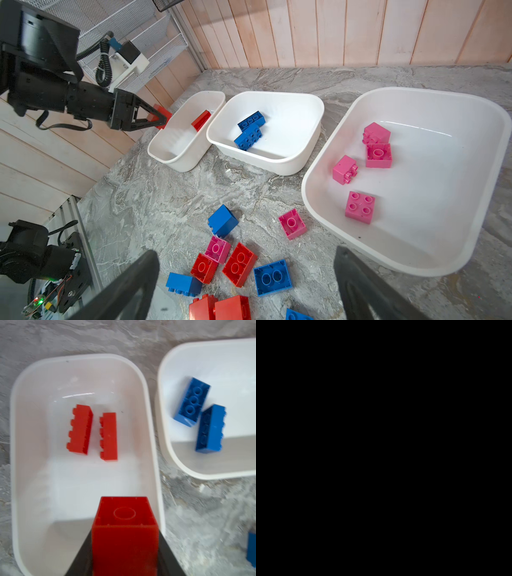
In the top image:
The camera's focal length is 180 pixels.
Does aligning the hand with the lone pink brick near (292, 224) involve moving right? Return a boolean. True
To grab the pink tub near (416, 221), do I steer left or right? To bring the tool in line with the pink tub near (416, 221), nudge it right.
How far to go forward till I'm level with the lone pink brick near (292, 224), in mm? Projected onto the approach axis, the distance from the fingertips to the lone pink brick near (292, 224) comes to 146 millimetres.
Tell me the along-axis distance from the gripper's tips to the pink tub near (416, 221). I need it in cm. Measured along the approach axis, the fingertips are short of the pink tub near (416, 221) by 10.9 centimetres.
